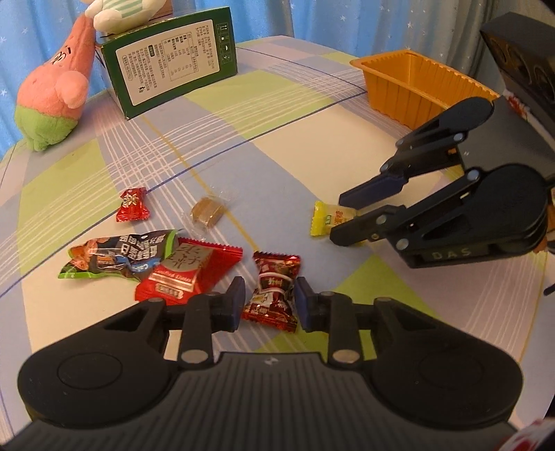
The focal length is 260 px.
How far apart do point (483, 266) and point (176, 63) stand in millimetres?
451

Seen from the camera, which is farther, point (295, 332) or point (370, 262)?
point (370, 262)

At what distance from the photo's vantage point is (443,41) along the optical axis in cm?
70.2

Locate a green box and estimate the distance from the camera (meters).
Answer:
[172, 61], 0.310 meters

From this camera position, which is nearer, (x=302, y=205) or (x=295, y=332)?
(x=295, y=332)

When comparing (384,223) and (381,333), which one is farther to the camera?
(384,223)

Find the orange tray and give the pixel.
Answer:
(416, 88)

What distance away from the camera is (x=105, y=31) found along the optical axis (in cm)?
23.2

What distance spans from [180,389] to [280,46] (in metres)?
0.647

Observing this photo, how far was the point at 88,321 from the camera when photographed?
15.4 centimetres

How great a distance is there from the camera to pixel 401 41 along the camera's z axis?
773 millimetres

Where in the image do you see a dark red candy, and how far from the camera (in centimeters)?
[275, 290], 15.1 centimeters

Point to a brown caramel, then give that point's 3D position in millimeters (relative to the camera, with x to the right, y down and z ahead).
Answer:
[207, 212], at (-51, -6, 206)

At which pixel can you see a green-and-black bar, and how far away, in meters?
(118, 255), 0.168 meters

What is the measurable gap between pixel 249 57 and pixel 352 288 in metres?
0.487

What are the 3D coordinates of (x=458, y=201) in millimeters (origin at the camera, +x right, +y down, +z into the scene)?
(99, -10, 112)

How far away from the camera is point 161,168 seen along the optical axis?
0.825ft

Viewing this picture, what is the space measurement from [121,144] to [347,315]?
32.5 centimetres

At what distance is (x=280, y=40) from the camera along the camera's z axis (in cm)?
56.2

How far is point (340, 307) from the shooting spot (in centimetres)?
8.9

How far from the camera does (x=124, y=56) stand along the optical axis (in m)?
0.260

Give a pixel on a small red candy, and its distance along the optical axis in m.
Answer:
[133,205], 0.205 m

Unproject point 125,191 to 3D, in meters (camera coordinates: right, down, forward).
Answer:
(-0.135, -0.026, 0.214)
